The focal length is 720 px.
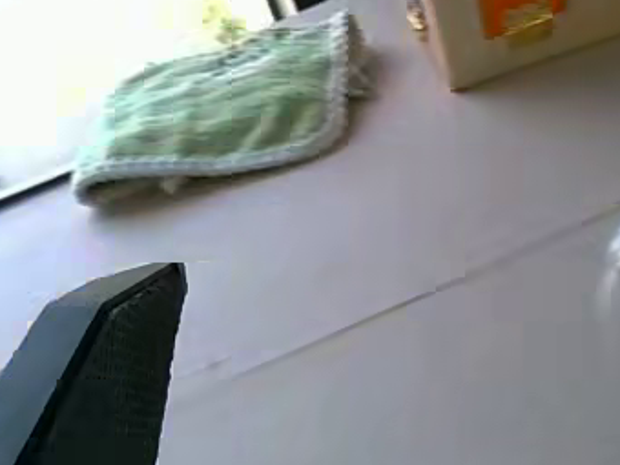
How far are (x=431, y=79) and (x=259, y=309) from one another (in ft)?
0.644

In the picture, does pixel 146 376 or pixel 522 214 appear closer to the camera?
pixel 146 376

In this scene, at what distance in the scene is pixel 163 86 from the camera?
484 millimetres

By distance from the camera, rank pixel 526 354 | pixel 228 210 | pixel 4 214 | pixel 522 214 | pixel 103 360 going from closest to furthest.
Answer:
pixel 103 360, pixel 526 354, pixel 522 214, pixel 228 210, pixel 4 214

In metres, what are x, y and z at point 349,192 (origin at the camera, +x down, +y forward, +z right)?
(-0.020, 0.366, 0.020)

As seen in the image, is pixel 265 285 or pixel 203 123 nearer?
pixel 265 285

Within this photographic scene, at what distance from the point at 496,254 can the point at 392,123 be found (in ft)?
0.424

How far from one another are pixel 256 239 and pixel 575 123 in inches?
6.62

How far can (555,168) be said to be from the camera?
32.9cm

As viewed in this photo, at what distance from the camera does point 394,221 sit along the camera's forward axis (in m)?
0.338

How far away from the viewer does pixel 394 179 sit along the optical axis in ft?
1.190

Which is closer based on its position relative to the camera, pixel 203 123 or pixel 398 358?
pixel 398 358

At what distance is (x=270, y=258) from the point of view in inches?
13.69

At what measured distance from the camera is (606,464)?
215 mm

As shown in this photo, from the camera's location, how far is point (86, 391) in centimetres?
7.1

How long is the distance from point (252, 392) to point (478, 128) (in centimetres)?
18.4

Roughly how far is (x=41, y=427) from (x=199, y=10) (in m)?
1.222

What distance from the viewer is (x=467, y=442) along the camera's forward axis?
0.237 metres

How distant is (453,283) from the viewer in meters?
0.296

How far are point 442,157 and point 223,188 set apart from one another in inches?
4.87

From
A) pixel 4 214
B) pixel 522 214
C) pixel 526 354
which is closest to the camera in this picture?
pixel 526 354

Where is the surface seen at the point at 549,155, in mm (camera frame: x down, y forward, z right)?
(-36, 337, 114)

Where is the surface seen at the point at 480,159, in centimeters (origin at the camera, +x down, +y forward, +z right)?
(-3.6, 35.2, 8.4)
